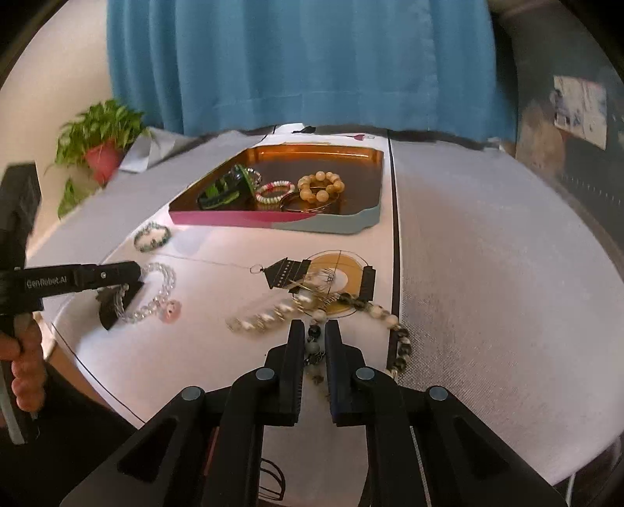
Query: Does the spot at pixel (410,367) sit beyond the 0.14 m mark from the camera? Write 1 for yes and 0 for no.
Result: 0
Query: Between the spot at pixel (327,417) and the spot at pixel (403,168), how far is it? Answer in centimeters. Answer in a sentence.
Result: Taking depth into account, the spot at pixel (403,168) and the spot at pixel (327,417) are 34.0 cm apart.
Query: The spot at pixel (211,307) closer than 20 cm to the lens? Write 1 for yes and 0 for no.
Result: 1
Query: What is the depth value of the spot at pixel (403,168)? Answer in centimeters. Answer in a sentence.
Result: The distance from the camera to the spot at pixel (403,168) is 32.5 cm.
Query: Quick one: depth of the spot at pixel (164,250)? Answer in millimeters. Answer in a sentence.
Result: The spot at pixel (164,250) lies at roughly 210 mm from the camera.
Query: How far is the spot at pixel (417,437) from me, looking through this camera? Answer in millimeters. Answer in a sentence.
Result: The distance between the lens and the spot at pixel (417,437) is 59 mm.
